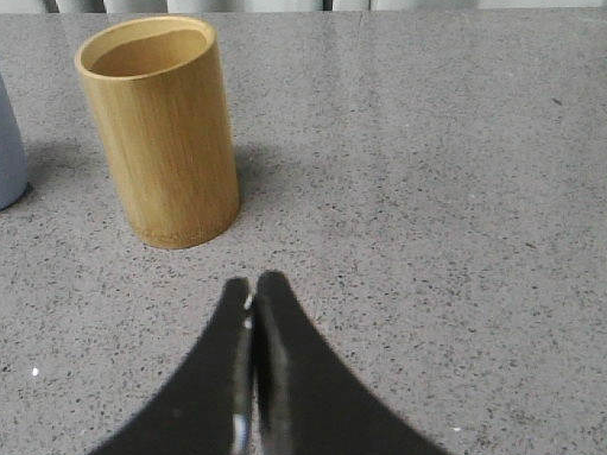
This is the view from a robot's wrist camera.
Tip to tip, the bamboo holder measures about 14.7cm.
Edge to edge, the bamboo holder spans 7.6cm.
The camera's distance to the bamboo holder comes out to 31.4cm.
